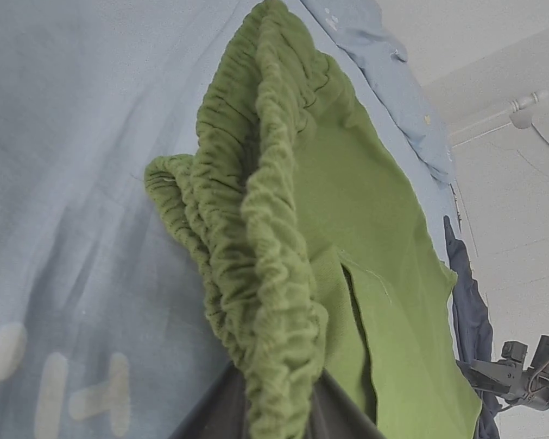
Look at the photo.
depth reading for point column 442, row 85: 143.3 cm
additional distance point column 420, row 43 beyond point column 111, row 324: 122.3 cm
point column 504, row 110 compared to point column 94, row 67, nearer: point column 94, row 67
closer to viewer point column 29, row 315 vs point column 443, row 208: point column 29, row 315
